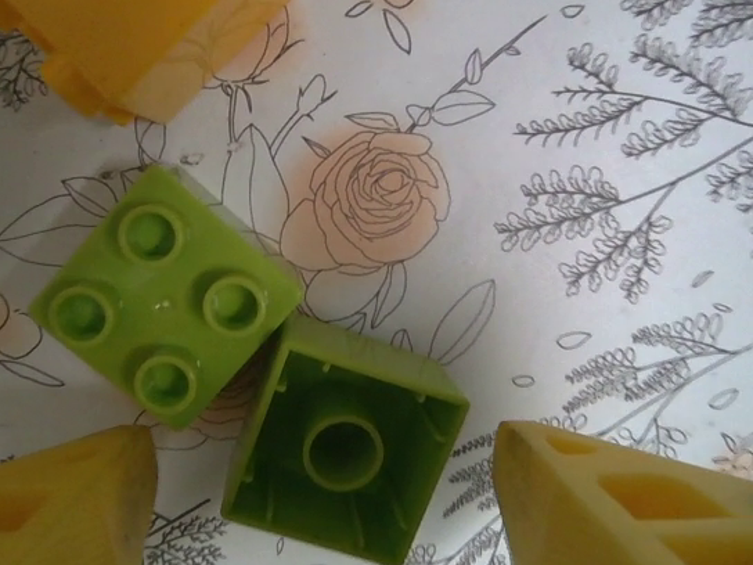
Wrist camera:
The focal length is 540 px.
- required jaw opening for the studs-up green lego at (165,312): 32 millimetres
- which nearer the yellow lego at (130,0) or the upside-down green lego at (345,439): The yellow lego
